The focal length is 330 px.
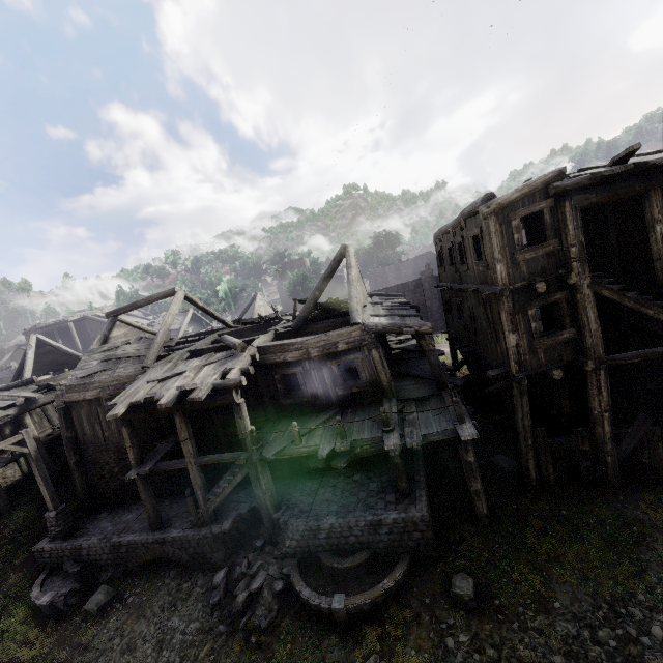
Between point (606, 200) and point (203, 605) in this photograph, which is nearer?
point (606, 200)

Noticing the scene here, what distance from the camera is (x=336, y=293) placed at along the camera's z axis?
59.6 metres

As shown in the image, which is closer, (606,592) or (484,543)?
(606,592)

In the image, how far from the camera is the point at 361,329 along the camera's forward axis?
12.4 meters

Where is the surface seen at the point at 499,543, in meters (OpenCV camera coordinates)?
(5.07, 6.38, 9.98)

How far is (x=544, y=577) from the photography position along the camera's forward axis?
889cm

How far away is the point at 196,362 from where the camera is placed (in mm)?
12820

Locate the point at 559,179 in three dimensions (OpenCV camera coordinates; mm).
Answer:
(6799, -4517, 9867)

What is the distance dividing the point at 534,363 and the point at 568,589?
6.05 meters

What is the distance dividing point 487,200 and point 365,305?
698cm

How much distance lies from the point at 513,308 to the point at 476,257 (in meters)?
2.53

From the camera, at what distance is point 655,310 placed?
9.95 m

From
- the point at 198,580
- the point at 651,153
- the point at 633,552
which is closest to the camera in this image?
the point at 633,552

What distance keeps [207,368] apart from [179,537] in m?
6.06

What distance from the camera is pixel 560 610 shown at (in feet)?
26.9

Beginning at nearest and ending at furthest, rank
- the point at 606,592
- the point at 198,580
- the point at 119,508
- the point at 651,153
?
1. the point at 606,592
2. the point at 651,153
3. the point at 198,580
4. the point at 119,508

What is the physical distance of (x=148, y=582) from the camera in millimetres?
12031

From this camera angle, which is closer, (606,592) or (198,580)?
(606,592)

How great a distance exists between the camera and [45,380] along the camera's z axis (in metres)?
21.8

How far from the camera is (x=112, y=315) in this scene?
1886 centimetres

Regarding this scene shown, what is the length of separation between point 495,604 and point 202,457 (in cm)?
981

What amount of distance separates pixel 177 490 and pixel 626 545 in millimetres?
16185

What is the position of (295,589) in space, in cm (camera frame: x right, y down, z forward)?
(-107, 774, 992)
